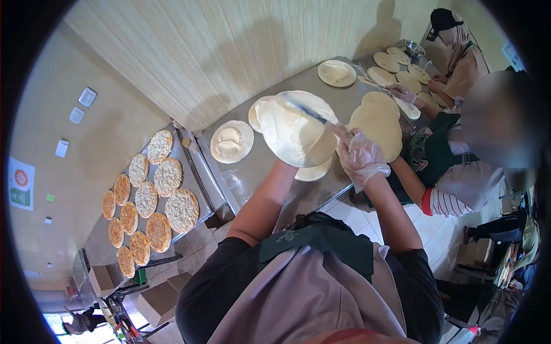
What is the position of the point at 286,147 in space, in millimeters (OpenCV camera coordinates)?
(15, -72, 367)

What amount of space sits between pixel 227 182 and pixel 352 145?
0.544 metres

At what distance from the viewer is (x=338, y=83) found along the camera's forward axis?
2.386ft

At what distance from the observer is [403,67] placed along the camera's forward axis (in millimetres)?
798

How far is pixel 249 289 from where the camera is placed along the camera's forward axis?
0.536 ft

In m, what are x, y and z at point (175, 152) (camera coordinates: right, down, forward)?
(-0.521, -0.145, 0.769)

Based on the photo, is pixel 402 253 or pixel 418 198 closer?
pixel 402 253

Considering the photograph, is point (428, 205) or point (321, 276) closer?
point (321, 276)

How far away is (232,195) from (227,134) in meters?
0.263

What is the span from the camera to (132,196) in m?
0.755

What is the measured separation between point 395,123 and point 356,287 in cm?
53.6

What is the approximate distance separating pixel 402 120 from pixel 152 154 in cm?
129.6

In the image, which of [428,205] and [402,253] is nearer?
[402,253]

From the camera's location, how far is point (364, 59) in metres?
0.920

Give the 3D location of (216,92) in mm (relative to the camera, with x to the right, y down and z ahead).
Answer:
(-261, -371, 634)

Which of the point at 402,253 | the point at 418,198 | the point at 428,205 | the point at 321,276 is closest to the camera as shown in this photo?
the point at 321,276

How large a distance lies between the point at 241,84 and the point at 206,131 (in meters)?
0.275

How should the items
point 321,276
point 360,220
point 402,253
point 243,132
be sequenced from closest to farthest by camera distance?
point 321,276 < point 402,253 < point 243,132 < point 360,220

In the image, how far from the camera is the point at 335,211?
135.2cm

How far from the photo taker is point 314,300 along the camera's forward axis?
0.558 feet

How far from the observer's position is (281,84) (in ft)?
2.617

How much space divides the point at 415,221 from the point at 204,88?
67.88 inches

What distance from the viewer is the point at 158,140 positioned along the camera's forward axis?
776 mm
